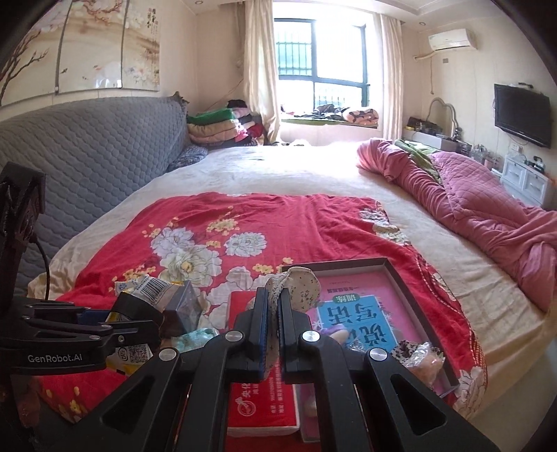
From the camera, pixel 238,109 is more distant than pixel 401,190 by 51.6 in.
The camera is separated from pixel 452,278 by 14.4 in.
When pixel 258,234 and pixel 308,278 are compared by camera distance, the farther is pixel 258,234.
